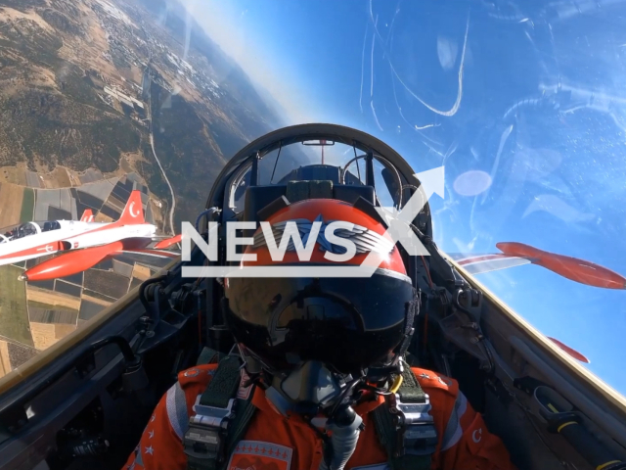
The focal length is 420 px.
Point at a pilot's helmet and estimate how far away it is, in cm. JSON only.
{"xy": [324, 301], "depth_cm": 53.9}
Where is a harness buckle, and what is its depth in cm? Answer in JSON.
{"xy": [206, 431], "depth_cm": 61.8}
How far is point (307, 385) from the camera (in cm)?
50.8
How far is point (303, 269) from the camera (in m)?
0.556
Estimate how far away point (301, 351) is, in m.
0.532
